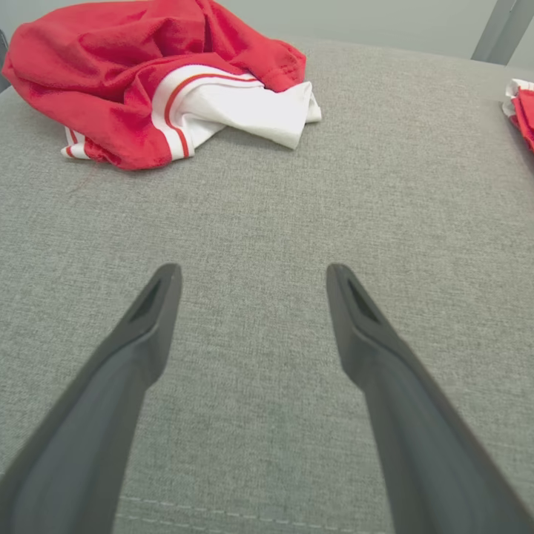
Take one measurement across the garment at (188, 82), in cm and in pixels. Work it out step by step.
Physical size: about 20.8 cm
Opposite edges: (16, 90), (303, 77)
Size in pixels = sqrt((303 - 16)^2 + (90 - 77)^2) = 287 px
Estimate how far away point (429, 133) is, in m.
0.268
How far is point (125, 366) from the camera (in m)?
0.074
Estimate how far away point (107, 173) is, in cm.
22.9
